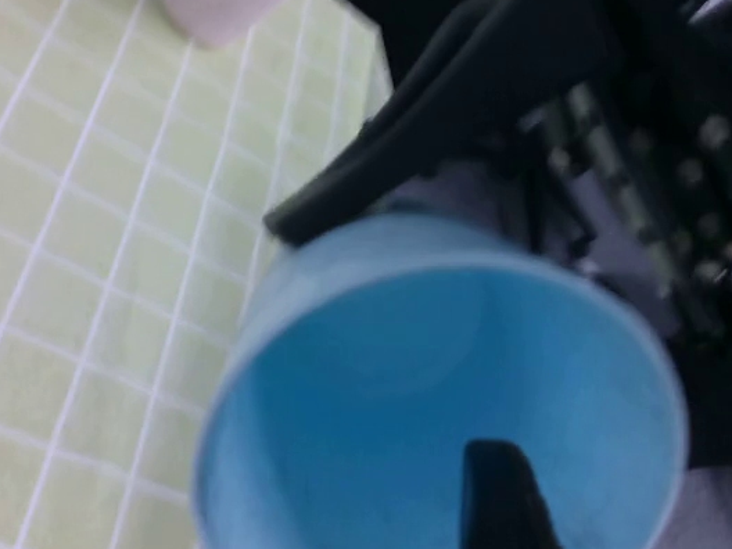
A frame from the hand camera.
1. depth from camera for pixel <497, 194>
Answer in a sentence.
Pixel <497, 194> sits about 219.1 cm away.
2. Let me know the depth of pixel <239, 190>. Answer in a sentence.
That's 50.0 cm.
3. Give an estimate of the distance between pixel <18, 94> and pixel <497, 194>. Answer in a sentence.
I get 184.8 cm.
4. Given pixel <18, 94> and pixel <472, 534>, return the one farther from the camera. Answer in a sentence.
I think pixel <18, 94>.
